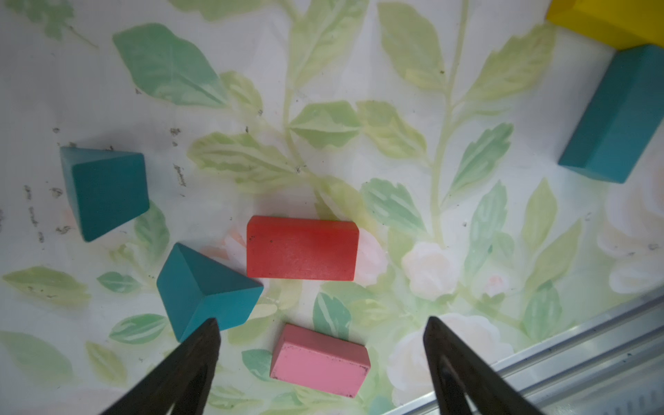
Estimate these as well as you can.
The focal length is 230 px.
(1) How much length does the red brick at pixel x=301, y=247 have?
A: 0.6 inches
B: 2.4 inches
C: 1.2 inches
Solution: B
(2) Where along the depth axis is the pink brick at pixel x=319, y=361, counting from the camera?
A: 5.7 inches
B: 11.5 inches
Solution: A
(3) Where along the depth axis is the teal triangle at pixel x=207, y=291, counting from the camera?
A: 4.7 inches
B: 22.0 inches
C: 7.8 inches
D: 13.1 inches
Solution: A
